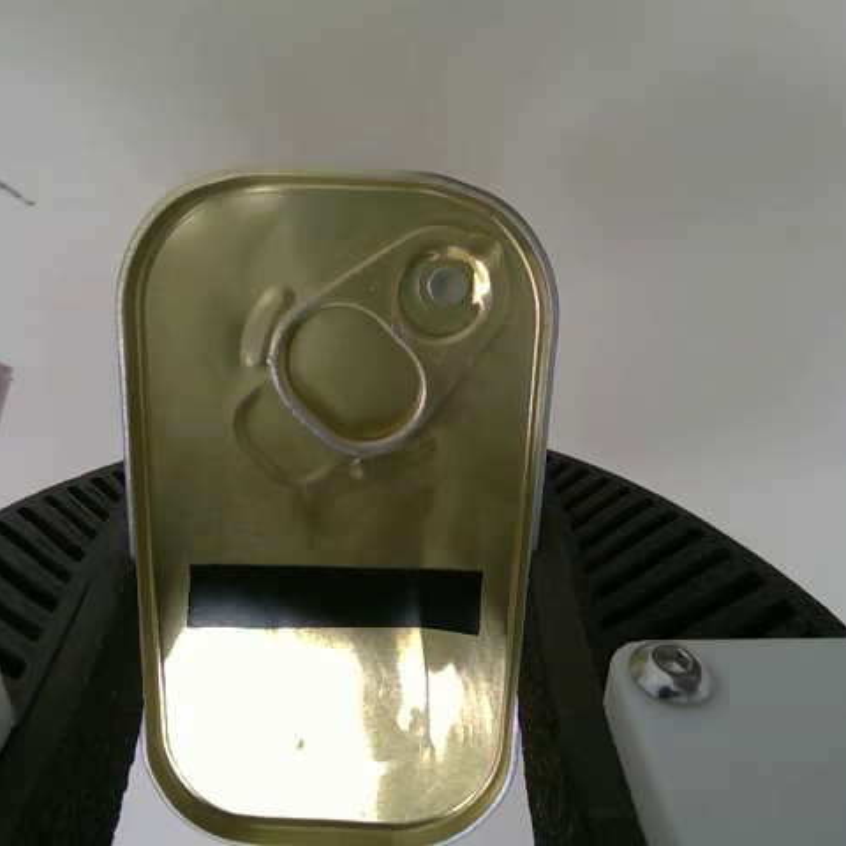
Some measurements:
Need depth of the black strip from the camera. I need it in cm. Roughly is fine.

approximately 9 cm

What is the real-world size of the black strip at its longest in cm? Roughly is fine.

approximately 4 cm

